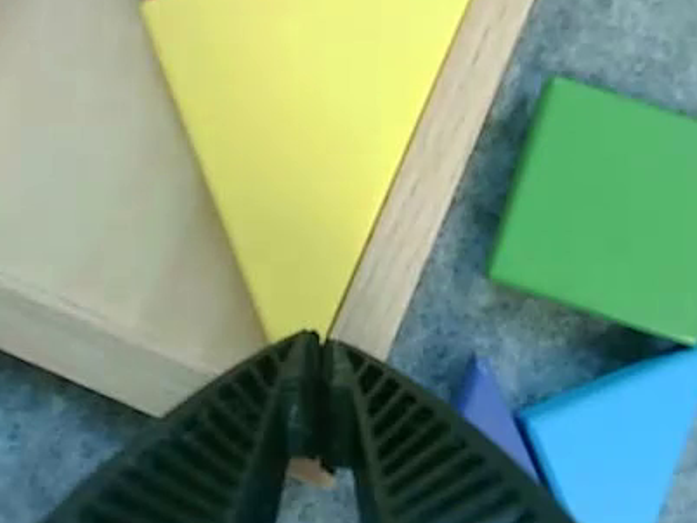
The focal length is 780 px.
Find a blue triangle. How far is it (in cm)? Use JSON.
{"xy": [605, 439], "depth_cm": 12.4}
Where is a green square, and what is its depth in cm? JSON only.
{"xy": [618, 225], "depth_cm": 12.6}
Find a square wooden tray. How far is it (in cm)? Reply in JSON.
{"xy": [9, 191], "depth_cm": 13.2}
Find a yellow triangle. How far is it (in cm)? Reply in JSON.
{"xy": [302, 54], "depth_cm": 12.8}
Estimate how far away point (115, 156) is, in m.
0.13
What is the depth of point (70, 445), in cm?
13.0
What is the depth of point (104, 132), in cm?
13.3
